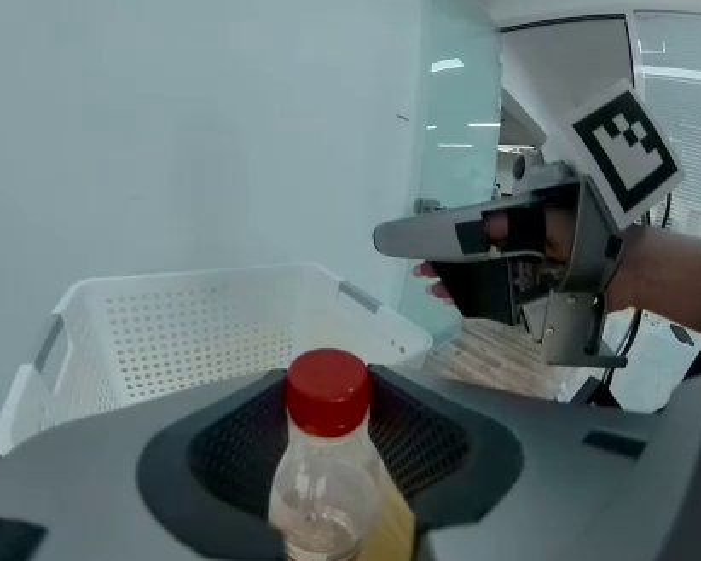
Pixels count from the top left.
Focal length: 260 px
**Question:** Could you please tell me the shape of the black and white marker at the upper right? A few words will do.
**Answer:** Square

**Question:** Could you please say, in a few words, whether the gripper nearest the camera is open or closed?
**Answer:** Closed around an object

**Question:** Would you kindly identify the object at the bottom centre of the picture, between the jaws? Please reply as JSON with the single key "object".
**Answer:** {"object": "bottle"}

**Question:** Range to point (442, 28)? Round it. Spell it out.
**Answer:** Thirty-eight inches

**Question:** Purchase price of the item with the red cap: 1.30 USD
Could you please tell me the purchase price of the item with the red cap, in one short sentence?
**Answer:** The item with the red cap cost 1.30 USD.

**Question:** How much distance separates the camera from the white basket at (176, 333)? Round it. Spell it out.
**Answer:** Thirteen inches

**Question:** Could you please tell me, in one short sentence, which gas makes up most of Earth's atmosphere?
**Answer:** Nitrogen makes up most of Earth's atmosphere.

